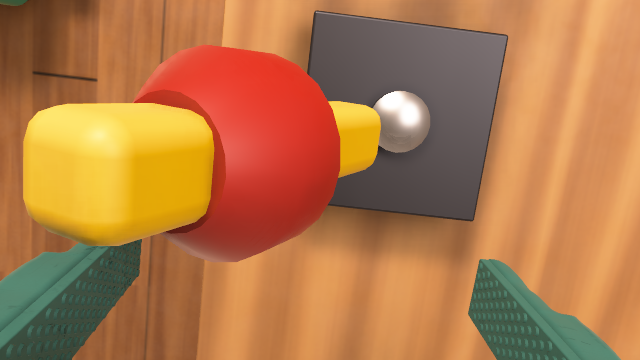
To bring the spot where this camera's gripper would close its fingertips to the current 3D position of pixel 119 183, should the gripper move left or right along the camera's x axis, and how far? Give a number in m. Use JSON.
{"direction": "left", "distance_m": 0.035}

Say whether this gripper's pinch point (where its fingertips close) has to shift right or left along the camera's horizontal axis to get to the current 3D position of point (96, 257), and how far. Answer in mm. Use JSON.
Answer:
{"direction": "left", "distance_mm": 62}

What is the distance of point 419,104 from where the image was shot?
0.322 metres

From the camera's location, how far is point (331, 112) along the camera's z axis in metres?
0.150

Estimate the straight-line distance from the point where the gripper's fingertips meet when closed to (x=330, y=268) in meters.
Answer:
0.191

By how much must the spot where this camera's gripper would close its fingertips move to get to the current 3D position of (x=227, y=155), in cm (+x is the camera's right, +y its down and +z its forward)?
(-1.8, -3.9, -8.2)

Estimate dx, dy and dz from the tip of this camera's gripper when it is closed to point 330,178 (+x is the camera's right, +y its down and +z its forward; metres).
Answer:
(0.007, -0.034, -0.057)

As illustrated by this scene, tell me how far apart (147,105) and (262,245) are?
46mm

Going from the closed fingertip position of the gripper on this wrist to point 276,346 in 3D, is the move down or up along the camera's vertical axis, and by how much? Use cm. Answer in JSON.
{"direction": "down", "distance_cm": 9.4}

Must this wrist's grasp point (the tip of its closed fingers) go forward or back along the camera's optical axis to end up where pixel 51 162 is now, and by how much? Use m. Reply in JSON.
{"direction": "back", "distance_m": 0.103}

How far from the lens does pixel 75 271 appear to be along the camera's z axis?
0.145m

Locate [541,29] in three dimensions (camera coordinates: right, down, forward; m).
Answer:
(0.150, -0.102, 0.360)

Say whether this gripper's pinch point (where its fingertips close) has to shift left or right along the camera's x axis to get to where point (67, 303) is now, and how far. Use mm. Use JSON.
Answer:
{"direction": "left", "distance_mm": 62}

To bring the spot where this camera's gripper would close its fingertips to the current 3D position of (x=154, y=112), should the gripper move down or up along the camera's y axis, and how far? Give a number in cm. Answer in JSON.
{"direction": "up", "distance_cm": 4.8}

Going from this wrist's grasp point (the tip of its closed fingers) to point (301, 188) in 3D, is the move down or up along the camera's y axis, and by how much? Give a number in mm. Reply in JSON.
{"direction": "up", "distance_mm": 31}

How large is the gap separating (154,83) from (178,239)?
0.132ft

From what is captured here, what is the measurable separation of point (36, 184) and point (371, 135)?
135 millimetres

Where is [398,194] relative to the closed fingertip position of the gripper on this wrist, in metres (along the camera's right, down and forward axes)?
(0.055, -0.024, 0.138)

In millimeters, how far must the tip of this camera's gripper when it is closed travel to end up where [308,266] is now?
190

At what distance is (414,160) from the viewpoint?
0.339 metres
